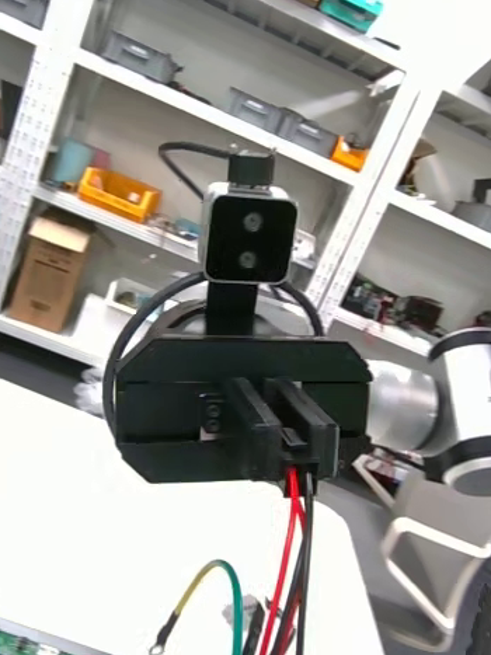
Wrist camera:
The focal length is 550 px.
When you look at this picture and think about how far things are from the camera, which would you say is nearer, pixel (357,94) or the black plug located at (292,445)?
the black plug located at (292,445)

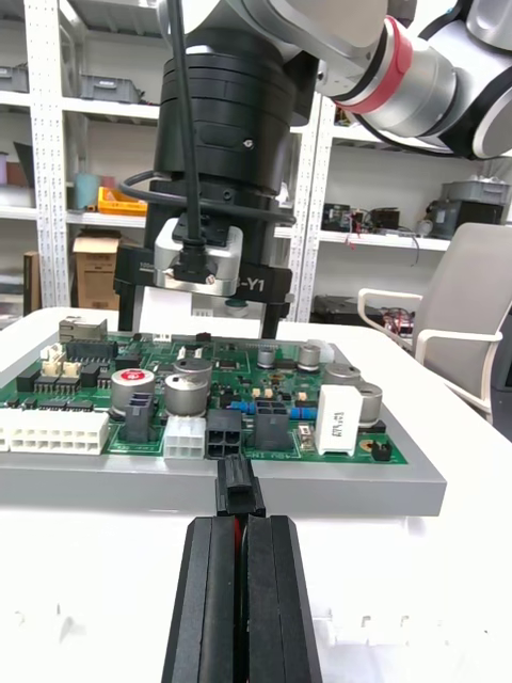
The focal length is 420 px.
When you look at this picture and think about how far things are from the camera, which would you say is nearer, the black header located at (224,442) or pixel (470,100)?
the black header located at (224,442)

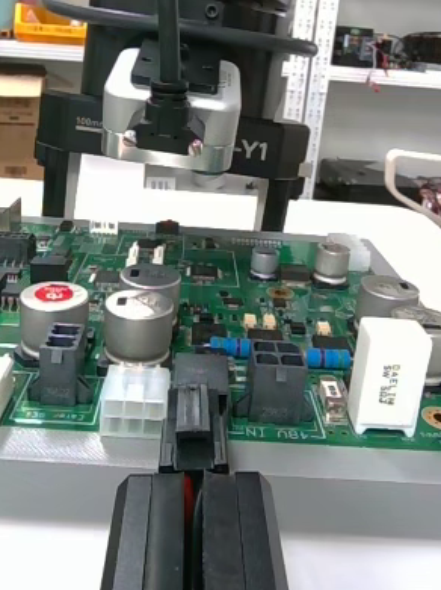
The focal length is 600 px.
When you look at this picture and think about how far things are from the camera, which would you say is nearer, the plug located at (197,425) or pixel (35,91)?
the plug located at (197,425)

